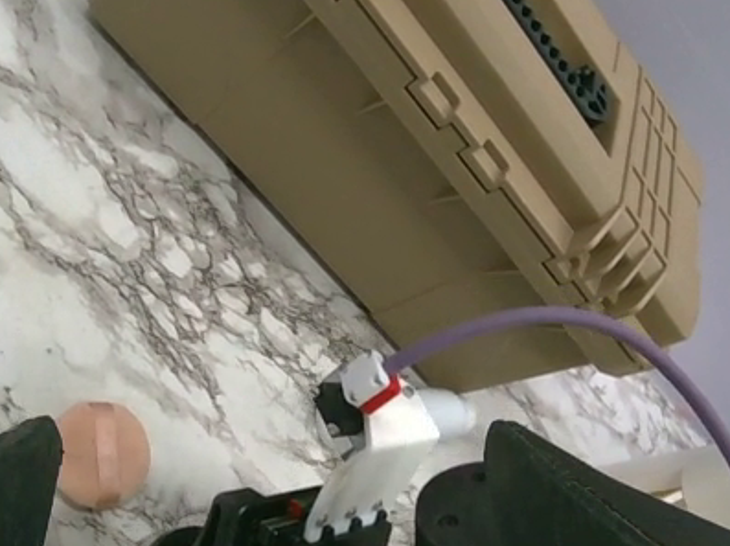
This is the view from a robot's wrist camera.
The distance from the camera to the spot at (206, 491) is 0.422 metres.
In this image, the depth of the spot at (282, 478) is roughly 0.467 metres.
Of the spot at (35, 329) and the spot at (239, 157), the lower depth value goes to the spot at (35, 329).
